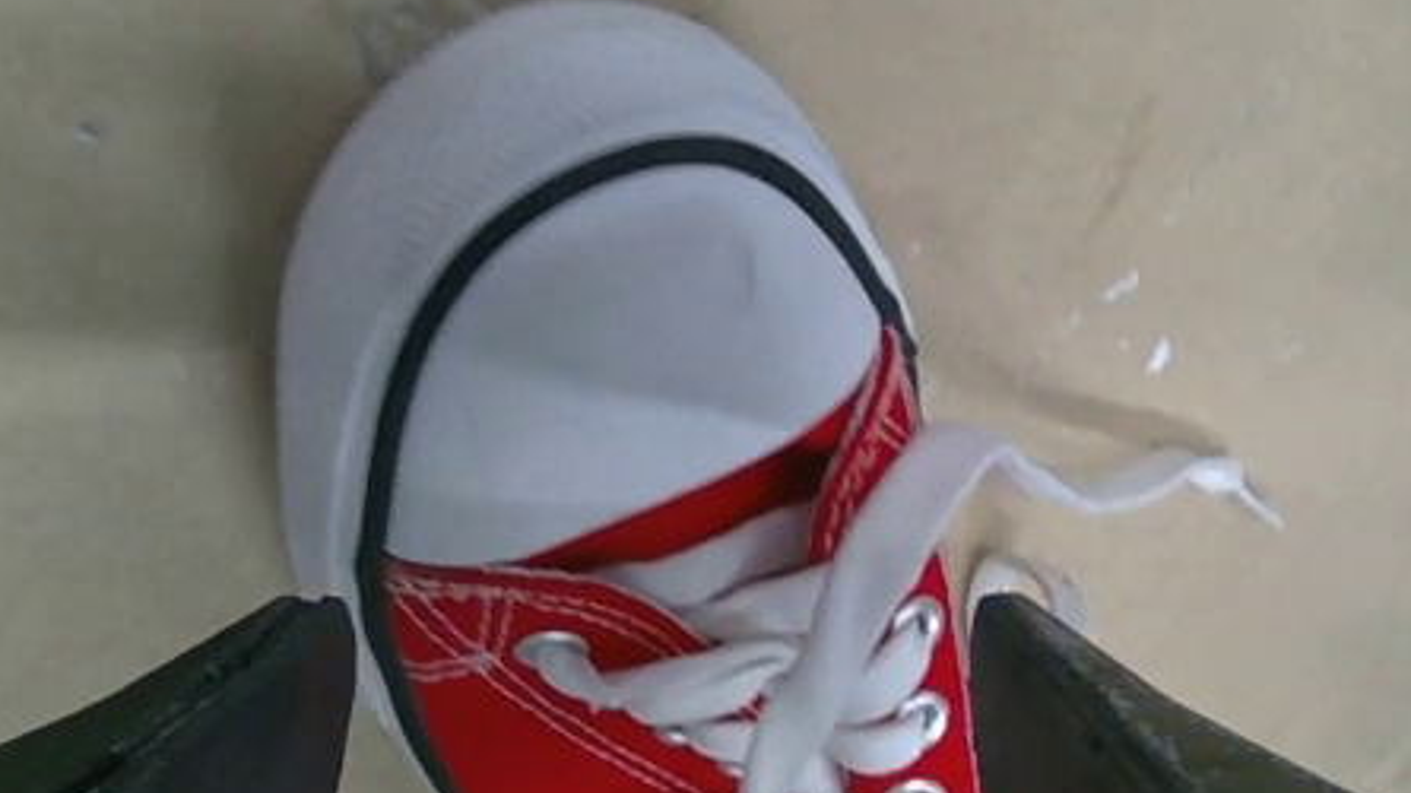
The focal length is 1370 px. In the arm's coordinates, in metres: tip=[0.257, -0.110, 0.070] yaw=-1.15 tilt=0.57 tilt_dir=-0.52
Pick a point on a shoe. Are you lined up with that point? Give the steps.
Shoe: pixel (626, 483)
Going straight down, the gripper lands at: (593, 538)
Error right in the image ≈ 0.005 m
Error up in the image ≈ 0.008 m
Image right, in the arm's axes = (cos(yaw), sin(yaw)) = (cos(-1.15), sin(-1.15)) = (0.408, -0.913)
Image up, in the arm's axes = (-sin(yaw), cos(yaw)) = (0.913, 0.408)
Move = error right × image right + error up × image up = 0.005 × (0.408, -0.913) + 0.008 × (0.913, 0.408) = (0.009, -0.001) m
New position = tip + move = (0.257, -0.110) + (0.009, -0.001) = (0.266, -0.111) m
Distance to move = √(0.009² + (-0.001)²) = 0.009 m
Lined up (within 0.02 m)? 0.009 < 0.02, so yes
